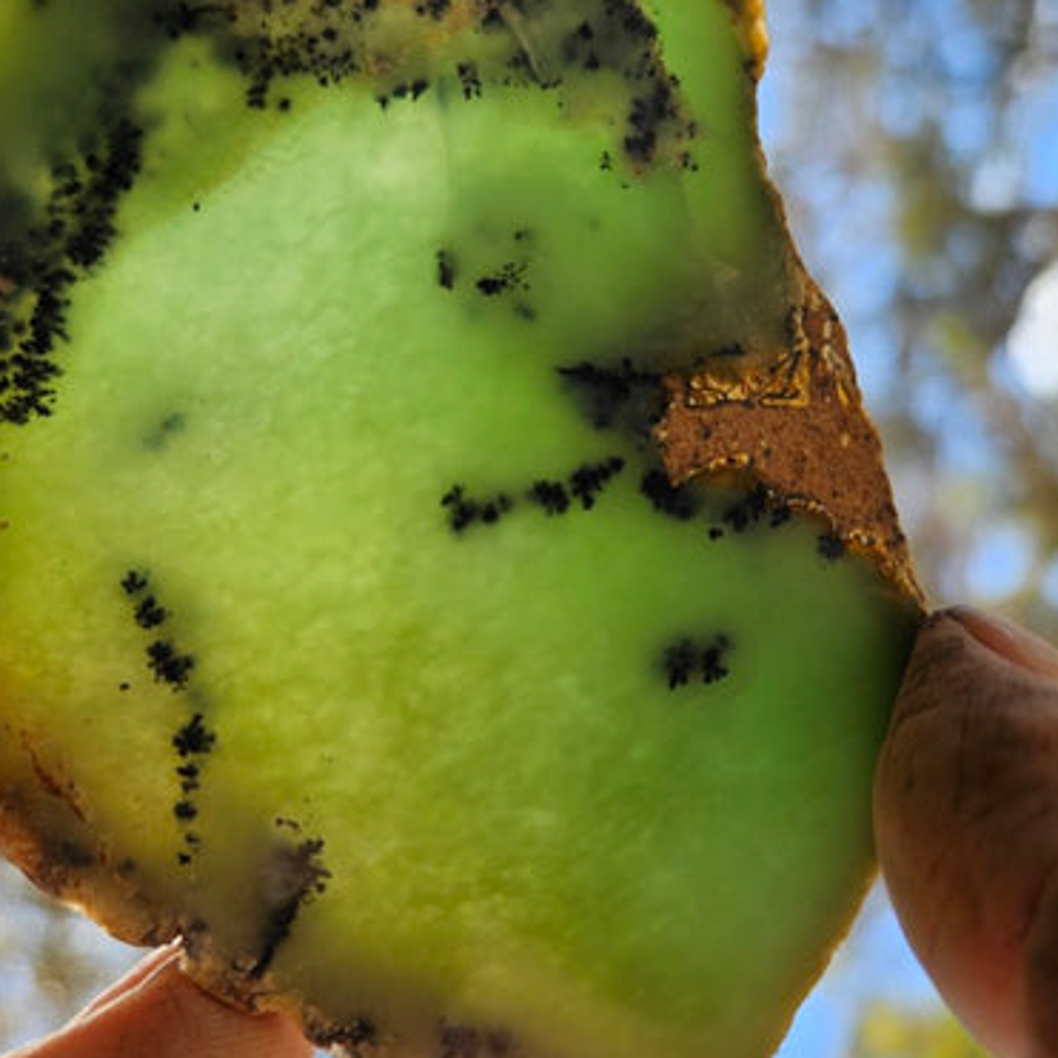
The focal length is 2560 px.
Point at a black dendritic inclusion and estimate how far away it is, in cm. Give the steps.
Location: (178, 682)
Endpoints: (146, 571), (192, 862)
Size in the image = √((192 − 146)² + (862 − 571)²) = 295 px
Real size ≈ 2.0 cm
Distance from the camera = focal length × real size ÷ size in the image = 2560 × 2.0 ÷ 295 = 17.4 cm
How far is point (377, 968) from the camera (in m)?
0.175
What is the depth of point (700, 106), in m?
0.178
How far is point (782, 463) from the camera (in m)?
0.178
